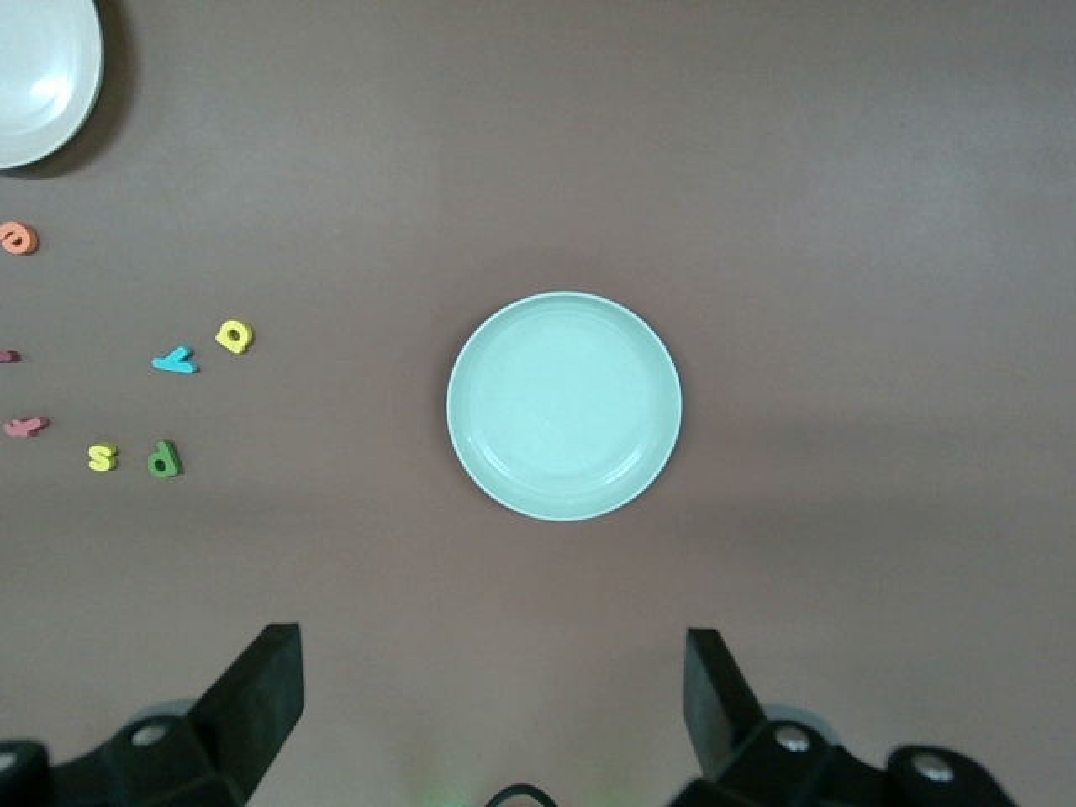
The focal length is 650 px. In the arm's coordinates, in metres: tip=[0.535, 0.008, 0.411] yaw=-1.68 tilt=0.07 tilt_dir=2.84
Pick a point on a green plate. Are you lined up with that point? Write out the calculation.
Green plate: pixel (564, 406)
Going straight down, the gripper lands at: (531, 388)
Gap right in the picture ≈ 0.029 m
Gap up in the picture ≈ -0.016 m
Picture right, in the arm's axes = (cos(yaw), sin(yaw)) = (cos(-1.68), sin(-1.68)) = (-0.109, -0.994)
Picture up, in the arm's axes = (-sin(yaw), cos(yaw)) = (0.994, -0.109)
Move = gap right × picture right + gap up × picture up = 0.029 × (-0.109, -0.994) + (-0.016) × (0.994, -0.109) = (-0.019, -0.027) m
Target = tip + move = (0.535, 0.008) + (-0.019, -0.027) = (0.516, -0.019) m
Distance to move = √((-0.019)² + (-0.027)²) = 0.033 m
Lined up (within 0.02 m)? 0.033 ≥ 0.02, so no
